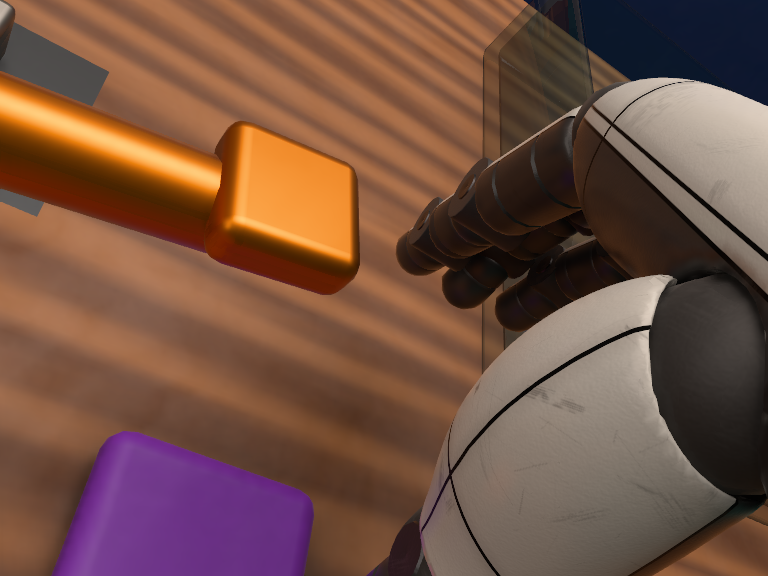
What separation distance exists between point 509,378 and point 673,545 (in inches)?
1.31

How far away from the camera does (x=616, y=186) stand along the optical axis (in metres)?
0.135

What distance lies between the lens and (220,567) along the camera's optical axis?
229 mm

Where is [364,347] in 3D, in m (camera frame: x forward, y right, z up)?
(0.332, -0.009, -0.028)

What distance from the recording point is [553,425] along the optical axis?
10.4cm

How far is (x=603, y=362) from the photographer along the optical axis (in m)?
0.101

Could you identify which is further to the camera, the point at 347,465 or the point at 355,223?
the point at 347,465

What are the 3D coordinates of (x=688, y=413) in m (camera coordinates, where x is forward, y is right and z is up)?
(0.095, 0.040, -0.017)

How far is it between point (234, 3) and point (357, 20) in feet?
0.302

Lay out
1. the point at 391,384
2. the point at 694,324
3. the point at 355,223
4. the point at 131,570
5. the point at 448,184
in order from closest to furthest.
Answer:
the point at 694,324, the point at 355,223, the point at 131,570, the point at 391,384, the point at 448,184

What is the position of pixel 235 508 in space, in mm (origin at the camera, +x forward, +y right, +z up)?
(241, -50, -74)

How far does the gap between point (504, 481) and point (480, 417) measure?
0.43 inches

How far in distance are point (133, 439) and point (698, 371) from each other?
0.190 m

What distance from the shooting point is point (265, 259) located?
0.501 feet

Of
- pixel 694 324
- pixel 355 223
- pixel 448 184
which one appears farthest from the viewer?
pixel 448 184

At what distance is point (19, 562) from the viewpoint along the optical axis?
214 millimetres

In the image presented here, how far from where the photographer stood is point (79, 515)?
218mm

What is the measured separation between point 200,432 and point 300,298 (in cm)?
8.1

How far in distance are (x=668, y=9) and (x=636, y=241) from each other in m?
0.879

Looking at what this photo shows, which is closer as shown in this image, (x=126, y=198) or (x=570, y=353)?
(x=570, y=353)

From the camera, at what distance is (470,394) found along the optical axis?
0.124m

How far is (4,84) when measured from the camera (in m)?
0.135

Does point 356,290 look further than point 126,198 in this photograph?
Yes
